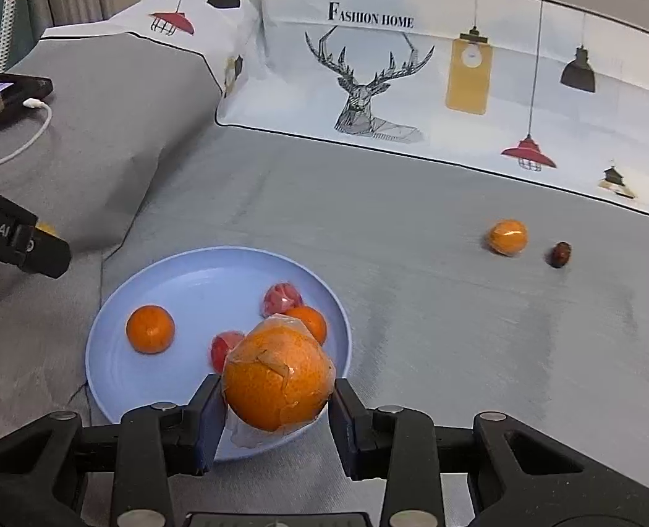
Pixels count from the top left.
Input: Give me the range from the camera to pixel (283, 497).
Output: 0.26 meters
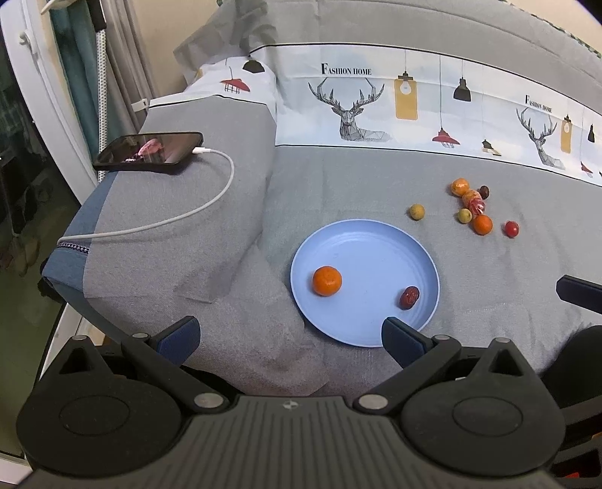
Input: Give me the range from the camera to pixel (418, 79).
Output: 0.56 meters
